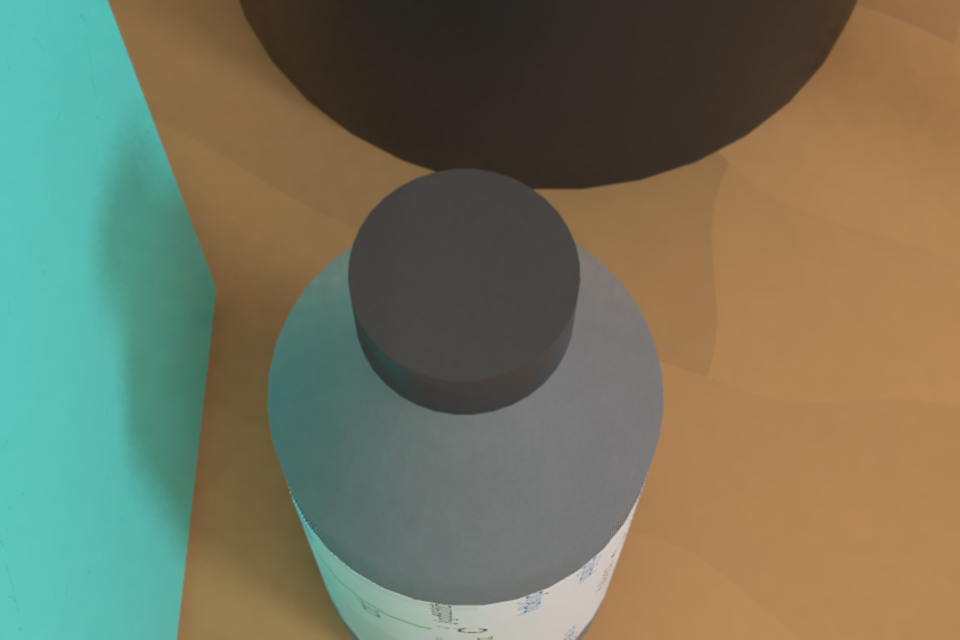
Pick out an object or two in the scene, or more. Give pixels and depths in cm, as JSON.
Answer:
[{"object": "bottle", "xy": [465, 417], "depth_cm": 21.2}]

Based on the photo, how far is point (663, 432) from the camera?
347mm

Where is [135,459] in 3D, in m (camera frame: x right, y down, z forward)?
(-0.062, 0.025, 0.283)

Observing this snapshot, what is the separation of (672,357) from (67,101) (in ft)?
0.547

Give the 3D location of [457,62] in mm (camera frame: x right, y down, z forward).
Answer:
(-5, -53, 320)

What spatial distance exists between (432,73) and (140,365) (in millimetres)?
90

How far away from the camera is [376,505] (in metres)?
0.226

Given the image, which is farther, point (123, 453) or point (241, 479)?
point (241, 479)

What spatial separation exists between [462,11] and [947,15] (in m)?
0.149

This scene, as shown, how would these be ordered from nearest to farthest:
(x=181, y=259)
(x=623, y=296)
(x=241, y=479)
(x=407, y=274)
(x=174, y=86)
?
1. (x=407, y=274)
2. (x=623, y=296)
3. (x=181, y=259)
4. (x=241, y=479)
5. (x=174, y=86)

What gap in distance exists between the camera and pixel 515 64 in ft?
1.038

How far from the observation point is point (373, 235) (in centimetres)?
20.4

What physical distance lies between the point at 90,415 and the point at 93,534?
20 millimetres

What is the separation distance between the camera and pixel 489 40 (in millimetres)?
310

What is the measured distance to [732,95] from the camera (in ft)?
1.140

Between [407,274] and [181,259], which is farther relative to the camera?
[181,259]

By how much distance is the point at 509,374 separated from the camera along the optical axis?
197 millimetres

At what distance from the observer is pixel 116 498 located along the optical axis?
269 mm
